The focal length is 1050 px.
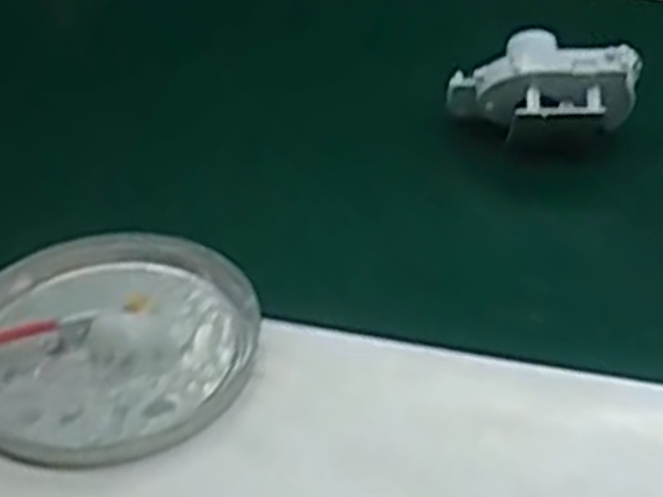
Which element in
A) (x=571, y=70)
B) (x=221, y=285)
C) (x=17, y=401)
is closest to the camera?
(x=17, y=401)

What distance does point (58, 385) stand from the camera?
446 mm

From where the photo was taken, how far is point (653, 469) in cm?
40.6

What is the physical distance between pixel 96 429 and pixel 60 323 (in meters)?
0.065

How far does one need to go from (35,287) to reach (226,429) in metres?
0.129

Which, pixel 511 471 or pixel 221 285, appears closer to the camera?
pixel 511 471

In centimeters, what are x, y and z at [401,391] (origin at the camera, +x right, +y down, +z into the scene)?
(2.9, 5.9, 43.6)

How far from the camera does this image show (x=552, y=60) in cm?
55.3

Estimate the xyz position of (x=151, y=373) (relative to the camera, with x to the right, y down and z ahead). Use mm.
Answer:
(-76, 53, 446)

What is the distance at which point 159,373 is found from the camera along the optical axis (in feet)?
1.463

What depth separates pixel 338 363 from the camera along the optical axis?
0.446 m

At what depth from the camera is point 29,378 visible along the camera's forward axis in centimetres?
44.9

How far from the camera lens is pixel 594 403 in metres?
0.436

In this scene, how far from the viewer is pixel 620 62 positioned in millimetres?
548

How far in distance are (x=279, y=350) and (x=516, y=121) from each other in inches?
7.91

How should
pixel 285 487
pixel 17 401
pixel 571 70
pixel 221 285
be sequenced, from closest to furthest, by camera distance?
pixel 285 487
pixel 17 401
pixel 221 285
pixel 571 70

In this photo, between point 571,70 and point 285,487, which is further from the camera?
point 571,70

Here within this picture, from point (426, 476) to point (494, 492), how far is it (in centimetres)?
2.6

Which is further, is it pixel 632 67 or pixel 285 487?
pixel 632 67

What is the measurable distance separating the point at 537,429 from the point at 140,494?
0.159m

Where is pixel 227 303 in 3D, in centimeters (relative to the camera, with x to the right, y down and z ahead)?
(-4.7, 2.5, 47.8)

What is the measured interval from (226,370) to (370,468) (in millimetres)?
80

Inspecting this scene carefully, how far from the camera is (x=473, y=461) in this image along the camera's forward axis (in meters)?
0.410
